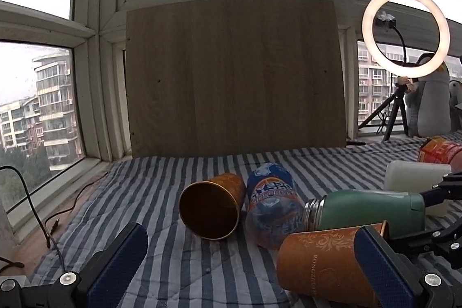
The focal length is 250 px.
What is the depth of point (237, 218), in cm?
28.4
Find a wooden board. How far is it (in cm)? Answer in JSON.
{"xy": [237, 75], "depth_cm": 57.2}
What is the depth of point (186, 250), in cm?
25.9
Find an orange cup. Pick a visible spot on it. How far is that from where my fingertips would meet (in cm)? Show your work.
Where the fingertips would meet: at (250, 216), depth ≈ 13.1 cm
Orange cup: at (210, 206), depth ≈ 30.9 cm
Ahead = object depth − fingertip depth = 30.9 − 13.1 = 17.8 cm
Right of the fingertips ≈ -5.2 cm
Down from the fingertips ≈ 3.5 cm
Distance = √(ahead² + right² + down²) = √(17.8² + (-5.2)² + 3.5²) = 18.9 cm
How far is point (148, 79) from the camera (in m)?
0.556
